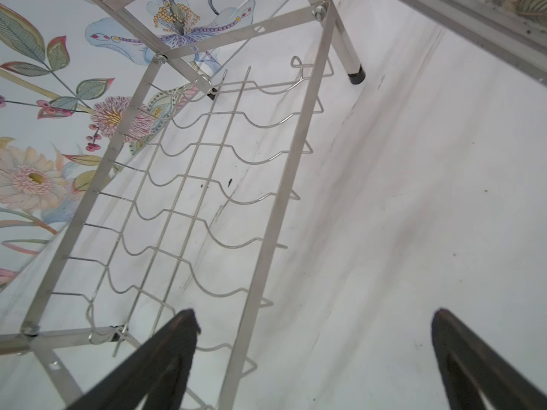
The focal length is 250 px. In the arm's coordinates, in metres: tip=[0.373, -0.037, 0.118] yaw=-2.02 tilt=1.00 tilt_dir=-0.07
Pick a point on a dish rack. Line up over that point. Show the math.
Dish rack: at (33, 340)
Going straight down, the gripper lands at: (381, 313)
Offset right in the picture ≈ -0.288 m
Offset up in the picture ≈ -0.021 m
Picture right, in the arm's axes = (cos(yaw), sin(yaw)) = (cos(-2.02), sin(-2.02)) = (-0.434, -0.901)
Picture up, in the arm's axes = (-sin(yaw), cos(yaw)) = (0.901, -0.434)
Move = offset right × picture right + offset up × picture up = -0.288 × (-0.434, -0.901) + (-0.021) × (0.901, -0.434) = (0.106, 0.269) m
New position = tip + move = (0.373, -0.037) + (0.106, 0.269) = (0.479, 0.232) m
Length of the move = √(0.106² + 0.269²) = 0.289 m
Lined up already (within 0.02 m)? 0.289 ≥ 0.02, so no
